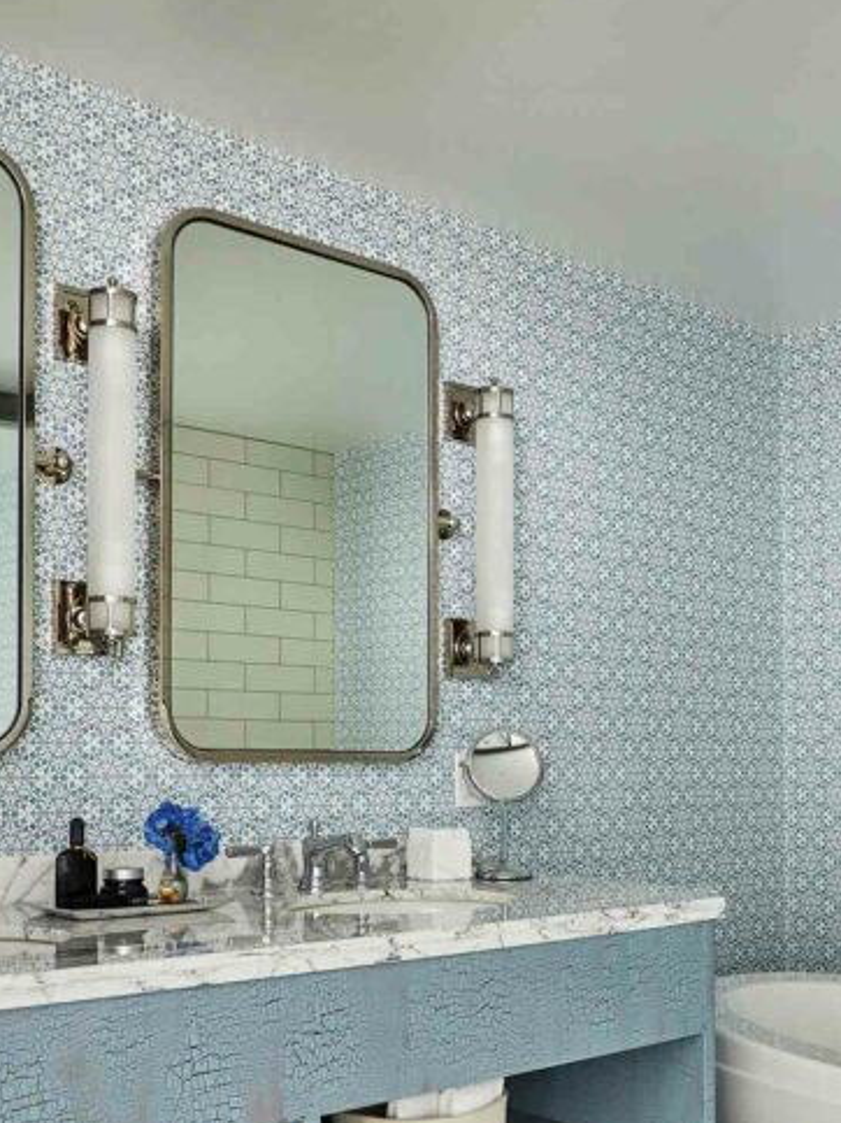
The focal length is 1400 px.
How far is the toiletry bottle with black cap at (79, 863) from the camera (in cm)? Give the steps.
Opposite edges: (76, 817), (76, 910)
Actual size ≈ 14.6 cm
Apparent size = 910 − 817 = 93 px
Depth = focal length × actual size / apparent size = 1400 × 14.6 / 93 = 219.8 cm
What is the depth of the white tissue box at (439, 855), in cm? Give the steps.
Opposite edges: (404, 855), (473, 855)
Actual size ≈ 13.4 cm
Apparent size = 473 − 404 = 69 px
Depth = focal length × actual size / apparent size = 1400 × 13.4 / 69 = 271.9 cm
